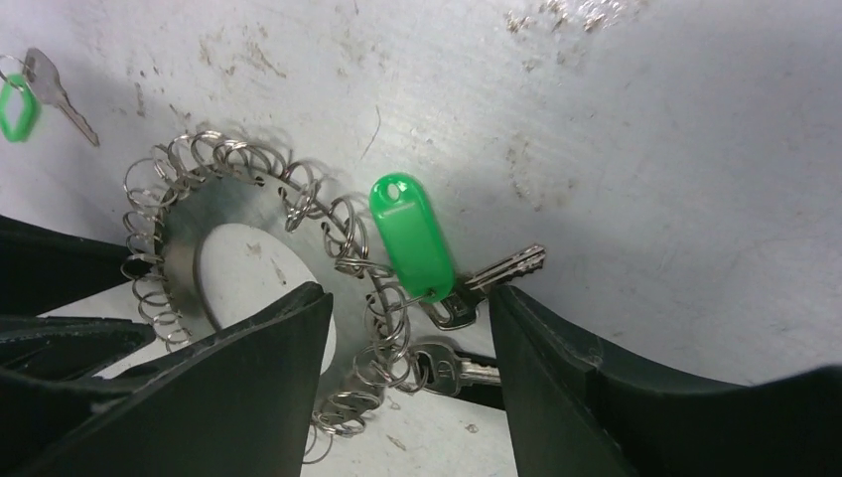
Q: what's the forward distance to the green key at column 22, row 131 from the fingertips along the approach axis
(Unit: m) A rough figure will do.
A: It's 0.12 metres.
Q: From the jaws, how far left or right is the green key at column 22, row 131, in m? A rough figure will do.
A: Close to 0.22 metres left.
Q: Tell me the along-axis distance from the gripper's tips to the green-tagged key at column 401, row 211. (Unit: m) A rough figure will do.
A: Around 0.02 metres forward.
